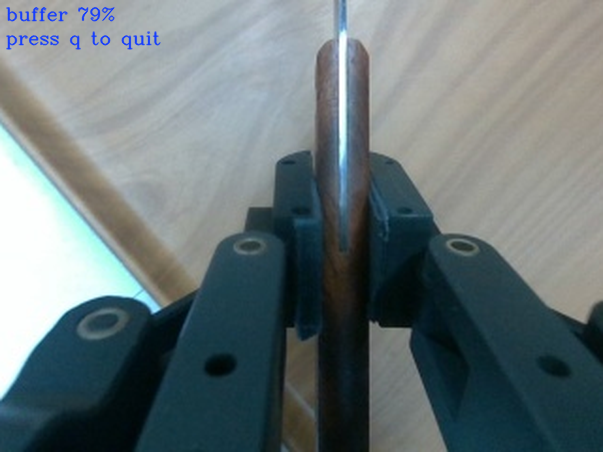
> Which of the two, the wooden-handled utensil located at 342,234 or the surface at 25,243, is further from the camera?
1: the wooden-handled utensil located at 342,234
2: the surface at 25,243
2
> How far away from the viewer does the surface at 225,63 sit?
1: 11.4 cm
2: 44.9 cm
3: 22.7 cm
1
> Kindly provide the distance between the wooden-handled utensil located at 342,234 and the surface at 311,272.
1.2 cm
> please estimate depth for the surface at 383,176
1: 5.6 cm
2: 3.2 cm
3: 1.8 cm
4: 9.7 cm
4
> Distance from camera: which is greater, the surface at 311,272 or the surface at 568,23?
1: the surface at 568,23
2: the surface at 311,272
1
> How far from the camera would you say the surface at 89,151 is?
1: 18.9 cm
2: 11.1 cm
2
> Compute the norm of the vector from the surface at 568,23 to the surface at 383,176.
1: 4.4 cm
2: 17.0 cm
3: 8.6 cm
3
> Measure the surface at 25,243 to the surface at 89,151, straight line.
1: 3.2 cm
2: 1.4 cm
1
